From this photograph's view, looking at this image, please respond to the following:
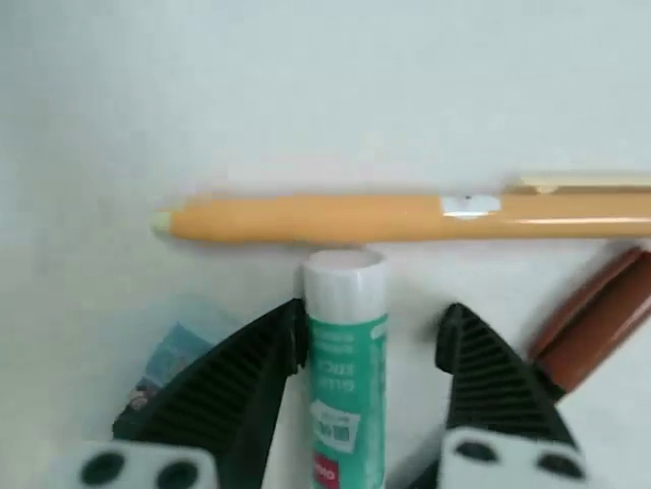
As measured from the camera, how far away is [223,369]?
4.14 inches

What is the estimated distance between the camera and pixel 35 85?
11.8cm

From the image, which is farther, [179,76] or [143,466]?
[179,76]

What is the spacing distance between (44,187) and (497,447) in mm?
126

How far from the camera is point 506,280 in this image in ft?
0.45

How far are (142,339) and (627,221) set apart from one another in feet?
0.46

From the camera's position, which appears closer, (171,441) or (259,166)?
(171,441)

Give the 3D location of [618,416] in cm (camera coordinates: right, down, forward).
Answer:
(8.9, 5.4, 14.5)

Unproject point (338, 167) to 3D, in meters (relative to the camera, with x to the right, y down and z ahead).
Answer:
(0.000, -0.021, 0.125)

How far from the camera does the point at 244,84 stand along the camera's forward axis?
11.7 cm

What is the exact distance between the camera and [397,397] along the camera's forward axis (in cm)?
15.1

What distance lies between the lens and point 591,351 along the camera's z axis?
13.0 cm

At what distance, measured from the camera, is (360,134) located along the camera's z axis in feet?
0.40

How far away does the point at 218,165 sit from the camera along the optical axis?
0.12m

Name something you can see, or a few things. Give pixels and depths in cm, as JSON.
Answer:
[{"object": "green-and-white glue stick", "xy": [346, 358], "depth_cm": 12.5}, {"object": "orange pen", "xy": [407, 218], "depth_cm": 11.8}]

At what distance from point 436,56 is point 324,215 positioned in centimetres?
4.9

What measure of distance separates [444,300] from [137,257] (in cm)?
9.1
